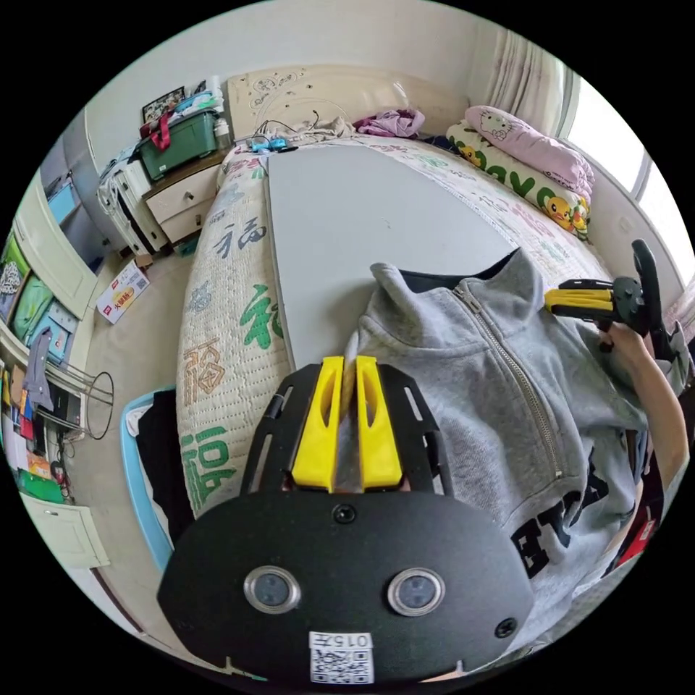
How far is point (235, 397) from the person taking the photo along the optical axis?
0.613ft

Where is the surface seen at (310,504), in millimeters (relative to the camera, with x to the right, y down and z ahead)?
(-11, 43, 47)

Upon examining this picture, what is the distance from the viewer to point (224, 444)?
165mm

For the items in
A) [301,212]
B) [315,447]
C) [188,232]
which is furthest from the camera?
[188,232]

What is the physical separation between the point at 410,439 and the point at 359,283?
194 mm

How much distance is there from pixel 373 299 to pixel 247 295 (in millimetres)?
167

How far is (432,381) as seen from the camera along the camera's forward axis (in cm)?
17.5

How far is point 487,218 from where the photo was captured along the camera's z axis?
35.5 centimetres

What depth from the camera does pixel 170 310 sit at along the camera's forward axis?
0.80 metres

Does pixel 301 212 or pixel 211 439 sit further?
pixel 301 212

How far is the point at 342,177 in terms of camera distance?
15.50 inches

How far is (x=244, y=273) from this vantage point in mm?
263

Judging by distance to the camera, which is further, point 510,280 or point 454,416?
point 510,280

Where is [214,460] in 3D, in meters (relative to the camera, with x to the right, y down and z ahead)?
(-0.135, 0.106, 0.158)

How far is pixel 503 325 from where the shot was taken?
194 mm

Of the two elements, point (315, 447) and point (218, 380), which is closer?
point (315, 447)

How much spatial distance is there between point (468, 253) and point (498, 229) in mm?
198

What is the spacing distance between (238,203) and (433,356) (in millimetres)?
553

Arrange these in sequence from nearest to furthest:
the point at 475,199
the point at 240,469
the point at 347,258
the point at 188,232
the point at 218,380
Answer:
the point at 240,469, the point at 218,380, the point at 347,258, the point at 475,199, the point at 188,232

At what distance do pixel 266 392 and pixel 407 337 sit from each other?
0.479 ft

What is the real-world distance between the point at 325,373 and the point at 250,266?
25.5 centimetres

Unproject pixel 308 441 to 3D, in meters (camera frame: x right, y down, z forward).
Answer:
(-0.016, 0.034, 0.072)

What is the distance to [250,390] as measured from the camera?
19.0 cm
